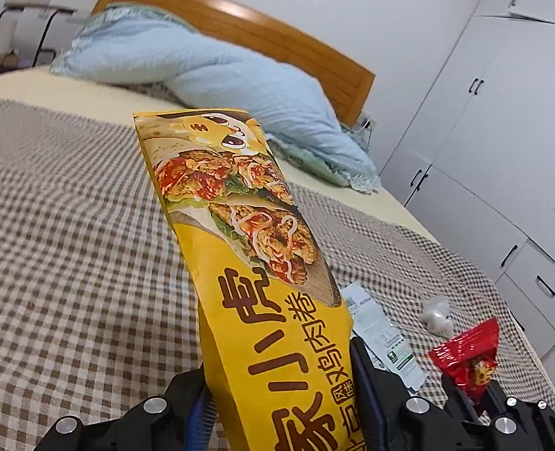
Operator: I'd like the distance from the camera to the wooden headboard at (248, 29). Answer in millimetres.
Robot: 1544
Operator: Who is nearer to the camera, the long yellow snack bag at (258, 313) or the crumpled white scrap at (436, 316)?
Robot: long yellow snack bag
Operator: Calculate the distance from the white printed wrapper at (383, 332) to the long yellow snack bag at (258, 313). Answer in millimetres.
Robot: 332
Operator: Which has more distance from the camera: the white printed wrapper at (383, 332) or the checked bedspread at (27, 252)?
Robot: white printed wrapper
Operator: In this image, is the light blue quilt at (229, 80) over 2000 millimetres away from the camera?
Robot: No.
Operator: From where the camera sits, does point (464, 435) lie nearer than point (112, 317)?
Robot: Yes.
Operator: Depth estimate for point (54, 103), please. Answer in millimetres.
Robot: 624
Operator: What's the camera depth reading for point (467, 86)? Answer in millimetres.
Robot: 1635
